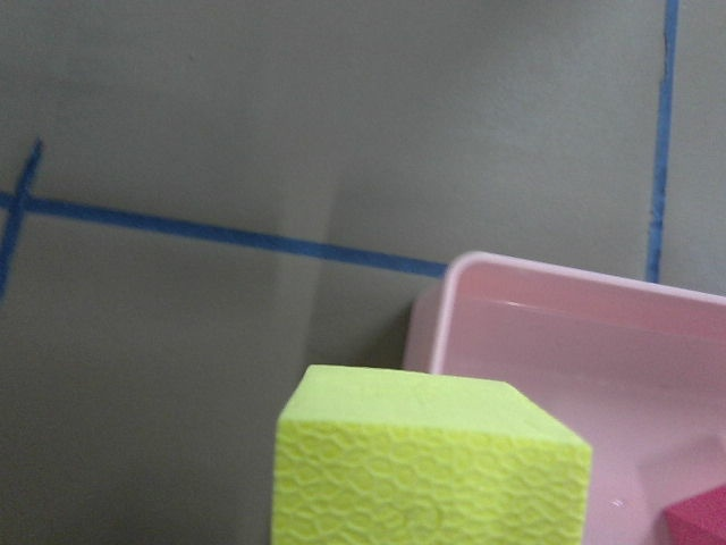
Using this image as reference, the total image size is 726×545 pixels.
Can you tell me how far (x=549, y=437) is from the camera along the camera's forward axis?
10.0 centimetres

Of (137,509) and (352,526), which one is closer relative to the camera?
(352,526)

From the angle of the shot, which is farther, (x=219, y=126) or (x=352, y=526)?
(x=219, y=126)

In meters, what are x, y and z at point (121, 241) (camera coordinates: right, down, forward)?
(-0.143, -0.020, 0.313)

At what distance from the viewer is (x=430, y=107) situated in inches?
13.72

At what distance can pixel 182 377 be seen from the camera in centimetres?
31.0

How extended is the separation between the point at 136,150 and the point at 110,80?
0.047 m

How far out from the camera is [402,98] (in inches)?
13.63

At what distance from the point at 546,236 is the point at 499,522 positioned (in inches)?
10.93

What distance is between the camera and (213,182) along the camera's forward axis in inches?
12.76

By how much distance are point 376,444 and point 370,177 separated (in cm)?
25.6

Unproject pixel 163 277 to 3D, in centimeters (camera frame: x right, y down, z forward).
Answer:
(-11.9, 0.1, 31.5)

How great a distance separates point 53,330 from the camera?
0.304 meters

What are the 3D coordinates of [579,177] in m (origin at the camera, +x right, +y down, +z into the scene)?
(0.146, -0.066, 0.357)

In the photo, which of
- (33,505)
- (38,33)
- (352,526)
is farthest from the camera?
(38,33)

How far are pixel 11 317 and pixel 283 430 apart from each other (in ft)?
0.899

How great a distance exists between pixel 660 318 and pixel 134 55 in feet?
1.171

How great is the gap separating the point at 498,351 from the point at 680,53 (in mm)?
255

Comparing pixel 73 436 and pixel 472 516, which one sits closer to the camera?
pixel 472 516

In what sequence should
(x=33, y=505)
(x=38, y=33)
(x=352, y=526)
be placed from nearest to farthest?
(x=352, y=526), (x=33, y=505), (x=38, y=33)

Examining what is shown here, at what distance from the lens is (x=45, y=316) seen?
11.96 inches

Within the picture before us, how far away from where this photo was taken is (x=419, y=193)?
13.43 inches

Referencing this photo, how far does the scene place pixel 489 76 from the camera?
0.356 metres
